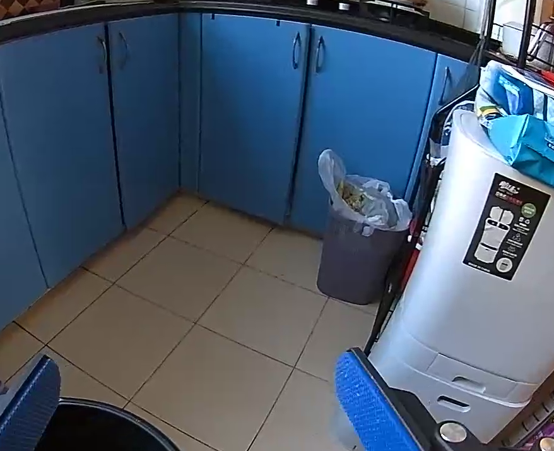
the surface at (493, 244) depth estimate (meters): 0.452
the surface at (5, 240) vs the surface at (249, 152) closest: surface at (5, 240)
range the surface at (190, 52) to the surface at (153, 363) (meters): 1.002
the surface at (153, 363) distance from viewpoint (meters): 0.894
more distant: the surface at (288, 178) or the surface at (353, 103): surface at (288, 178)
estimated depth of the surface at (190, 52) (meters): 1.220
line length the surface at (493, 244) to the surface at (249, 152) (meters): 0.997
